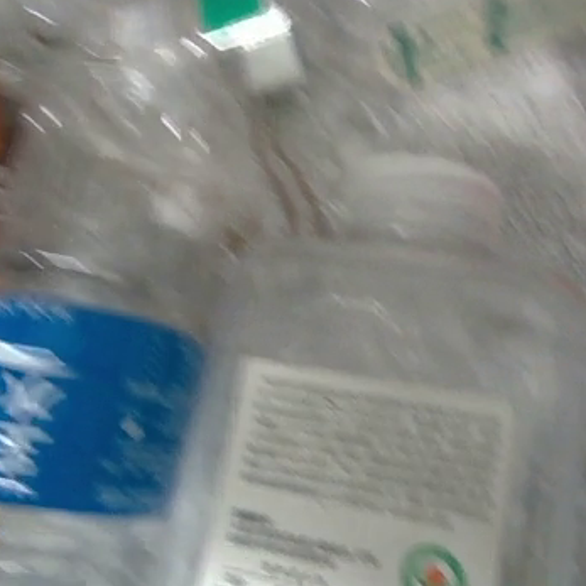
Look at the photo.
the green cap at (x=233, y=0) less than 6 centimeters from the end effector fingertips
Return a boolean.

false

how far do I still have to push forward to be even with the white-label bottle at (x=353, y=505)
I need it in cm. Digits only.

3.5

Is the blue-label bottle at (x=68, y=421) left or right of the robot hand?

left

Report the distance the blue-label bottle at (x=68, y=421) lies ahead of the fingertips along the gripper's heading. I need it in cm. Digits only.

4.9

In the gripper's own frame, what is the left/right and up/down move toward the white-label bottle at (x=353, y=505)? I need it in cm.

right by 1.0; down by 4.2

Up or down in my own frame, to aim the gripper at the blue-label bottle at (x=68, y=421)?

down

